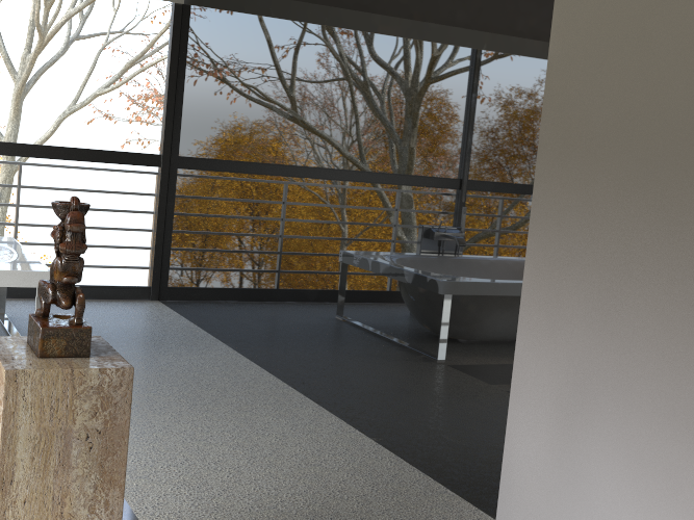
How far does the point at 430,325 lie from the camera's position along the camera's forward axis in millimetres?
3702

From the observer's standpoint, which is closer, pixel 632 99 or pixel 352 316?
pixel 632 99

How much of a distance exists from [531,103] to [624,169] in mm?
500

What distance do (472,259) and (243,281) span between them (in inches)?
85.9

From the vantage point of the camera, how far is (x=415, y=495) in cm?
347

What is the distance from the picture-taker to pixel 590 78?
117 inches

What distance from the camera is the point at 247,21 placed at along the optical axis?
17.9ft

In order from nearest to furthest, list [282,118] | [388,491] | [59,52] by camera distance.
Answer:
[388,491] → [282,118] → [59,52]

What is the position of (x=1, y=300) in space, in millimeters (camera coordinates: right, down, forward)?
(-2170, 255, 5676)

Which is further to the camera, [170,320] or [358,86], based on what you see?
[170,320]

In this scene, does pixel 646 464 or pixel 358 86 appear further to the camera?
pixel 358 86

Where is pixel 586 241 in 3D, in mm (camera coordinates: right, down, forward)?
(749, -59, 2965)

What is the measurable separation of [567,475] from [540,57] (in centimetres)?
138

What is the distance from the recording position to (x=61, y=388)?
203cm

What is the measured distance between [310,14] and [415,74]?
111cm

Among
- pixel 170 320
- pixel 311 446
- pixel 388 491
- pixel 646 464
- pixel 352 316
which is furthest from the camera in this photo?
pixel 170 320

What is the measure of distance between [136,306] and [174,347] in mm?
1244

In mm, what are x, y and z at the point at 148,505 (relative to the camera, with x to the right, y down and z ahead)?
(-663, 820, 3078)

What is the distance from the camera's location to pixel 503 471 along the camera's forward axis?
10.8ft

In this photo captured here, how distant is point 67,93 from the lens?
7.98 meters

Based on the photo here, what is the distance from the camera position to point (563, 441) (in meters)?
3.04

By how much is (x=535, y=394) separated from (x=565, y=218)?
0.60 m

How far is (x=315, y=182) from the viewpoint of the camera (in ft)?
15.1
